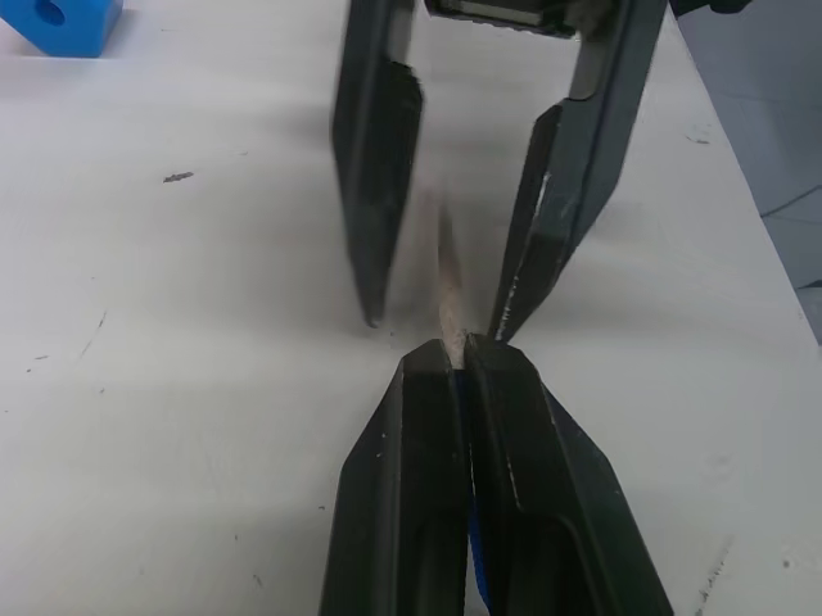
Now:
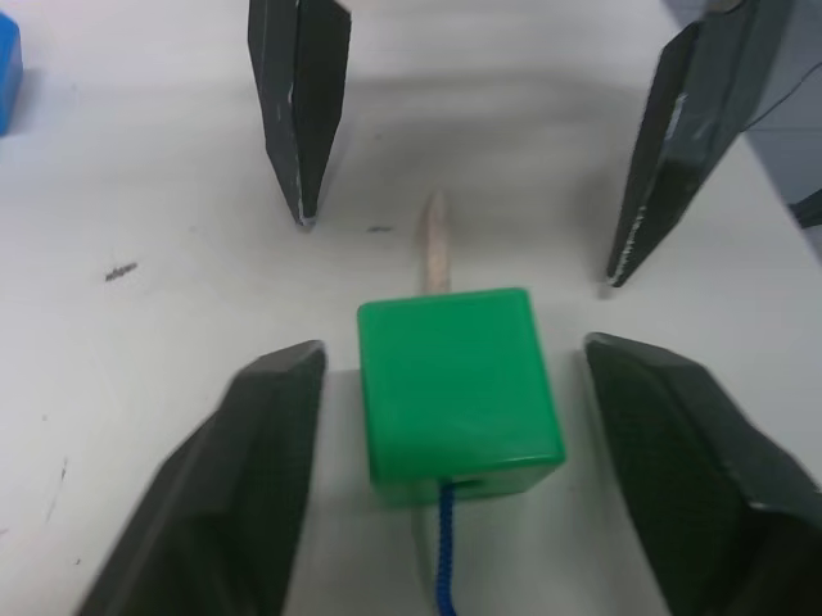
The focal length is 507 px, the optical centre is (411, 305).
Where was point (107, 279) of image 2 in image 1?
[165, 180]
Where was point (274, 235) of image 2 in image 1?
[313, 171]
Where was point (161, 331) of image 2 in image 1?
[203, 228]
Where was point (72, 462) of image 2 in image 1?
[110, 315]
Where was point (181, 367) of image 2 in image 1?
[215, 258]
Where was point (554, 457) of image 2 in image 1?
moved
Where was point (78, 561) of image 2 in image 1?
[102, 390]
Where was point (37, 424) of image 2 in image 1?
[86, 281]
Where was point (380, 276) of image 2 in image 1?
hidden
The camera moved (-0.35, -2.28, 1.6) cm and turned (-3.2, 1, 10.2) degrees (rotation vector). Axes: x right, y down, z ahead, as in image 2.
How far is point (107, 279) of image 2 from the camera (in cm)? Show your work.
Match in image 1: (165, 180)
Lens distortion: small
Without the rotation = (165, 180) rotated by (3.2, -1, -10.2) degrees = (129, 196)
Parallax in y = 196 − 279 = -83 px
Pixels from centre = 196 − 305 = -109 px
Depth = (focal length × move down − pixels from centre × move ahead) / parallax = (507 × (-2.28) − (-109) × 1.6) / (-83) = (-1155.96 − (-174.4)) / (-83) = -981.56 / (-83) = 11.8 cm
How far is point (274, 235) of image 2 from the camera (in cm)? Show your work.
Match in image 1: (313, 171)
Lens distortion: small
Without the rotation = (313, 171) rotated by (3.2, -1, -10.2) degrees = (277, 161)
Parallax in y = 161 − 235 = -74 px
Pixels from centre = 161 − 305 = -144 px
Depth = (focal length × move down − pixels from centre × move ahead) / parallax = (507 × (-2.28) − (-144) × 1.6) / (-74) = (-1155.96 − (-230.4)) / (-74) = -925.56 / (-74) = 12.5 cm
